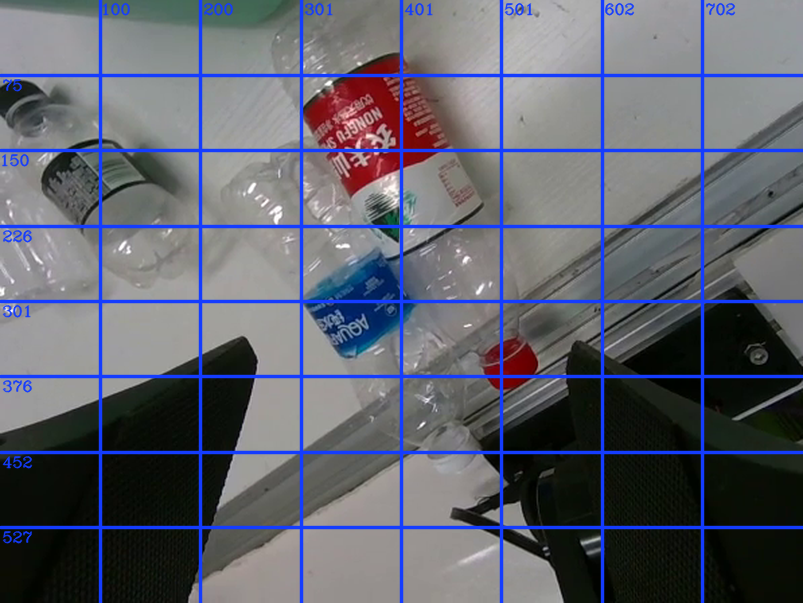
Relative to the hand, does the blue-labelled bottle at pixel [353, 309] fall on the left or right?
Left.
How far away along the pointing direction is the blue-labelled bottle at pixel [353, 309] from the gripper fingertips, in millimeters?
About 98 millimeters.
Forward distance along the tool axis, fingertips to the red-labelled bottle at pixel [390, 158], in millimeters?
About 133 millimeters.
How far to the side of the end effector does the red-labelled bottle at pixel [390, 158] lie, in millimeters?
14 millimeters left.
